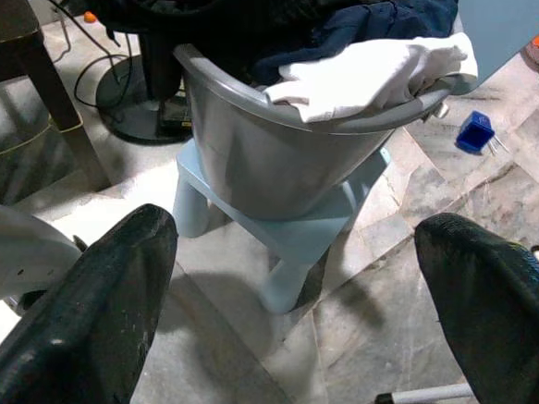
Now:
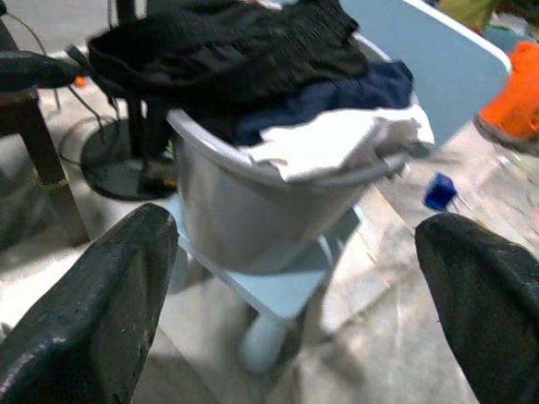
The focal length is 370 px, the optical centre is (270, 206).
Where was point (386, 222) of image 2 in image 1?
[414, 164]
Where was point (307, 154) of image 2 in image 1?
[331, 92]
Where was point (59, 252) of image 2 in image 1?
[83, 197]
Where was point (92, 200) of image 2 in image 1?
[111, 144]
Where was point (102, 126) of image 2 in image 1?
[114, 64]
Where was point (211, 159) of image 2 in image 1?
[223, 99]
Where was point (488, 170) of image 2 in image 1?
[531, 107]
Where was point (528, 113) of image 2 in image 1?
out of view
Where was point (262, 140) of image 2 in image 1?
[280, 77]
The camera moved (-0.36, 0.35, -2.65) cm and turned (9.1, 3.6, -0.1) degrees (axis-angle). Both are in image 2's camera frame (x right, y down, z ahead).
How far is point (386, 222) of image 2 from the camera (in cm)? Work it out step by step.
Match in image 1: (414, 164)
Lens distortion: small
Without the rotation = (414, 164) rotated by (-9.1, -3.6, 0.1) degrees = (387, 223)
Parallax in x = 387 - 386 = 1 px, too small to triangulate
Estimated depth ≈ 105.5 cm
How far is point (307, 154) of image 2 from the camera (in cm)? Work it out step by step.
Match in image 1: (331, 92)
Lens distortion: small
Without the rotation = (331, 92) rotated by (-9.1, -3.6, 0.1) degrees = (306, 155)
Parallax in x = 306 - 307 = -1 px, too small to triangulate
Estimated depth ≈ 32.8 cm
